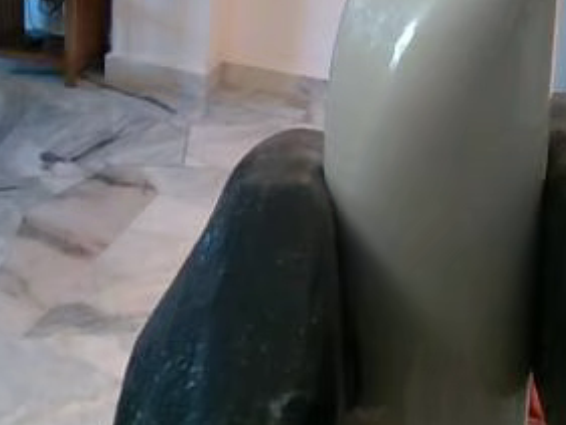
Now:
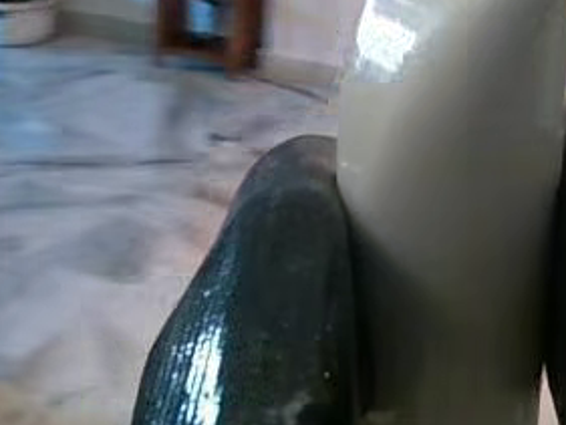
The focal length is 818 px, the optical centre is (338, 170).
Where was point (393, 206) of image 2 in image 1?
moved
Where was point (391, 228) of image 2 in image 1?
moved
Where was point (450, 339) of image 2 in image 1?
on the gripper
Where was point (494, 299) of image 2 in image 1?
on the gripper
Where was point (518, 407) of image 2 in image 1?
on the gripper
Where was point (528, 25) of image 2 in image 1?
on the gripper
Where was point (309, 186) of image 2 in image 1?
on the gripper
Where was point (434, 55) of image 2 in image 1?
moved
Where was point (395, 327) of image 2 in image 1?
on the gripper
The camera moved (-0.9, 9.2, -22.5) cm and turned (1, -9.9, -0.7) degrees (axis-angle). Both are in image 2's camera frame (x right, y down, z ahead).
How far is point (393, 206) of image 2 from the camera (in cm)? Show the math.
In image 1: it moved, so can't triangulate
Depth by eye ≈ 7.1 cm
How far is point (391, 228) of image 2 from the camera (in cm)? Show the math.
In image 1: it moved, so can't triangulate
Depth by eye ≈ 7.2 cm
